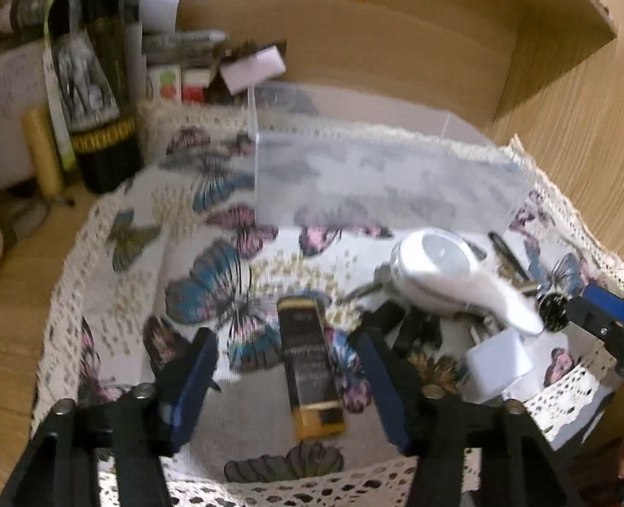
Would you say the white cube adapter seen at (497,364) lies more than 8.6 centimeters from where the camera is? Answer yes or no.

yes

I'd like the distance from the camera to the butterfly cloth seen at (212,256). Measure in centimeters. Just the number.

18.4

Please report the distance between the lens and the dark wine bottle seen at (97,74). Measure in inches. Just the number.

6.1

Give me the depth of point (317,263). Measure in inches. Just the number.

7.8

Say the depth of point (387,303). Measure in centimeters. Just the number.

18.0

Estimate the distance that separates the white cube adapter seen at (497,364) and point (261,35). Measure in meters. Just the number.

0.432

